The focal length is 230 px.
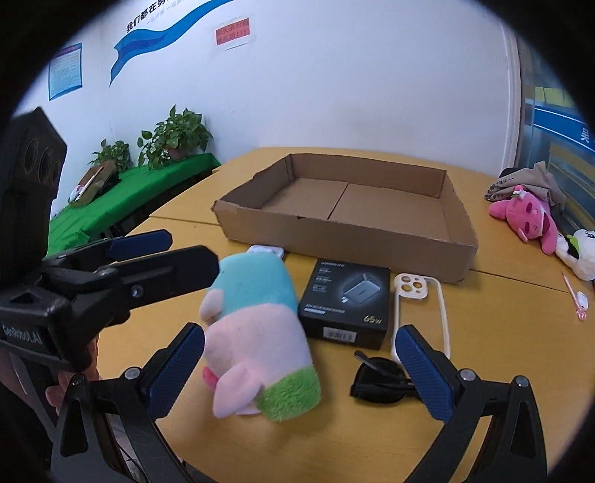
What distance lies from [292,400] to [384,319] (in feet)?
0.42

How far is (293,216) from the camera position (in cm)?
31.5

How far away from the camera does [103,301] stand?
2.43 inches

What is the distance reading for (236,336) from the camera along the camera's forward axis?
0.17 meters

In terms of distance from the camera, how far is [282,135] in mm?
1078

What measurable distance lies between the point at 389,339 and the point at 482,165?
1.02m

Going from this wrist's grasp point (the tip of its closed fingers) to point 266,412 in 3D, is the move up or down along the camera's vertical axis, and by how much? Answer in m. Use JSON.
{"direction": "down", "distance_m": 0.092}

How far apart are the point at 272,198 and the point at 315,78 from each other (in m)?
0.73

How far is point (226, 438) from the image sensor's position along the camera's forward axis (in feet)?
0.53

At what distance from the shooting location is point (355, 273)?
0.922ft

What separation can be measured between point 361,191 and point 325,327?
1.379 feet

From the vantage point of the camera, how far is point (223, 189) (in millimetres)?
647

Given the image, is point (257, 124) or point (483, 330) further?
point (257, 124)

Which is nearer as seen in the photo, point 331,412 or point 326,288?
point 331,412

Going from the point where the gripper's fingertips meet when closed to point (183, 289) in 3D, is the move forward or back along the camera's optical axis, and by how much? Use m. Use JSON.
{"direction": "back", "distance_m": 0.038}

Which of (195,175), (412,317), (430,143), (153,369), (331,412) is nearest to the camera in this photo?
(153,369)

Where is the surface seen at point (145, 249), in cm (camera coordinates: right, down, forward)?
(-11.9, -0.5, 15.1)

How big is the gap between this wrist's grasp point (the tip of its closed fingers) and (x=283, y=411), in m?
0.09

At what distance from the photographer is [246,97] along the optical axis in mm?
1003

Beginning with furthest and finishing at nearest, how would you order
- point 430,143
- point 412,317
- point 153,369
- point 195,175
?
point 195,175 → point 430,143 → point 412,317 → point 153,369

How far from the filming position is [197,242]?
0.42 metres

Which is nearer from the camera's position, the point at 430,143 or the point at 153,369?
the point at 153,369

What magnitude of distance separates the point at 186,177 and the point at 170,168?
0.435 feet

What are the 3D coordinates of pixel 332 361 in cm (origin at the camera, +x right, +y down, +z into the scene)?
(3.8, 11.7, 23.2)

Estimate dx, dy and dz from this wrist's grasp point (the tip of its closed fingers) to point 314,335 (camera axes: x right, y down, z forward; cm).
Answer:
(1.9, 5.6, 12.4)

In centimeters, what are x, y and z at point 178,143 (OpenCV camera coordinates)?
(-69.3, -65.4, 108.4)

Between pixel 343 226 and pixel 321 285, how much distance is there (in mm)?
83
